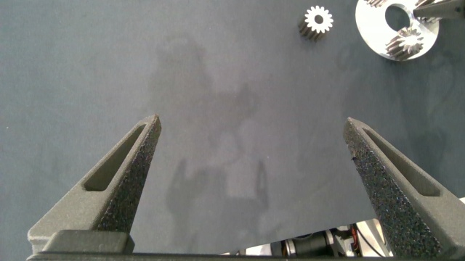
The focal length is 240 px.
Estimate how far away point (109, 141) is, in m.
0.307
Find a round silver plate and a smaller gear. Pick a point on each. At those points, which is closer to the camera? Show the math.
Round silver plate: at (376, 32), depth ≈ 37.3 cm
Smaller gear: at (315, 24), depth ≈ 33.9 cm
Compare the depths: 33.9 < 37.3
Closer to the camera: smaller gear
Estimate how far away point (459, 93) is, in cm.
37.9
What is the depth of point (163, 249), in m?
0.297
